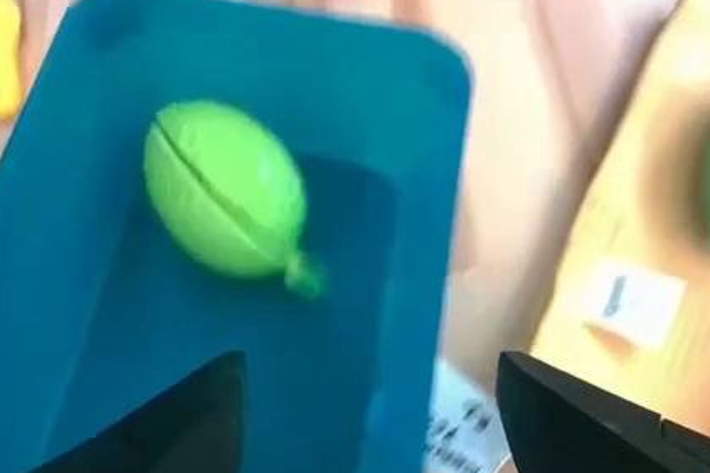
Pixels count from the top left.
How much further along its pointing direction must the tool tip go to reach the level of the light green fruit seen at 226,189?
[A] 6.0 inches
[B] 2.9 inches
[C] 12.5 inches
B
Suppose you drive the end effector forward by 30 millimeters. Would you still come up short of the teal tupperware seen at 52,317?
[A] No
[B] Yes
B
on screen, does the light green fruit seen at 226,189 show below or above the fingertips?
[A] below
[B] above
B
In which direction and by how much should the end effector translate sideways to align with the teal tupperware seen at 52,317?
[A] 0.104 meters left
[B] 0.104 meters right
A
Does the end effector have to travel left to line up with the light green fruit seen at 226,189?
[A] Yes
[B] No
A
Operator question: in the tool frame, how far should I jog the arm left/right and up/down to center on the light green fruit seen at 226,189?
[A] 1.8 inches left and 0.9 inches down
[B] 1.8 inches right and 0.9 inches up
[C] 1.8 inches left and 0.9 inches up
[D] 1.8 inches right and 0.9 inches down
C
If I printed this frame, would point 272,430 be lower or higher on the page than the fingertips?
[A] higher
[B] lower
B
